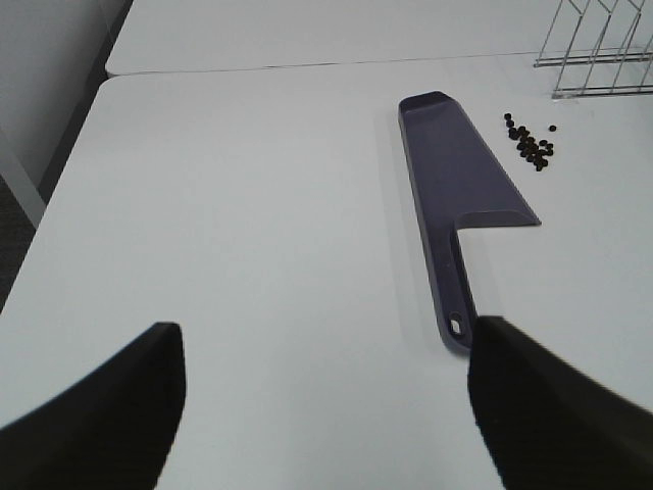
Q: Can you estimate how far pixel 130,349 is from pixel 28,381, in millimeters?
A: 357 mm
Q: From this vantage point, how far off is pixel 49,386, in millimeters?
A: 385 mm
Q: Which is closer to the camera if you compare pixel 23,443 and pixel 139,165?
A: pixel 23,443
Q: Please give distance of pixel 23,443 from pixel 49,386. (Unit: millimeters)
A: 367 mm
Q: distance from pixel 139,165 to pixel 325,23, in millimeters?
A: 374 mm
